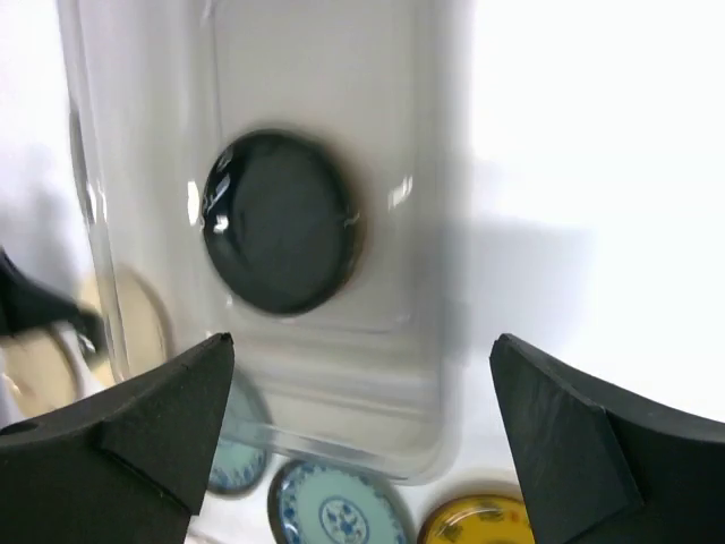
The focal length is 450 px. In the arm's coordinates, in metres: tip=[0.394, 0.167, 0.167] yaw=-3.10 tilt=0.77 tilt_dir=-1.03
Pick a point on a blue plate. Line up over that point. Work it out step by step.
Blue plate: at (321, 503)
Where the gripper would land: (475, 261)
Error right in the picture ≈ -0.136 m
Error up in the picture ≈ -0.241 m
Picture right, in the arm's axes = (cos(yaw), sin(yaw)) = (cos(-3.10), sin(-3.10)) = (-0.999, -0.042)
Picture up, in the arm's axes = (-sin(yaw), cos(yaw)) = (0.042, -0.999)
Move = error right * picture right + error up * picture up = -0.136 * (-0.999, -0.042) + (-0.241) * (0.042, -0.999) = (0.126, 0.246) m
New position = tip + move = (0.394, 0.167) + (0.126, 0.246) = (0.520, 0.413) m
Distance to move = sqrt(0.126^2 + 0.246^2) = 0.276 m
Lined up to begin with (within 0.02 m)? 0.276 >= 0.02, so no
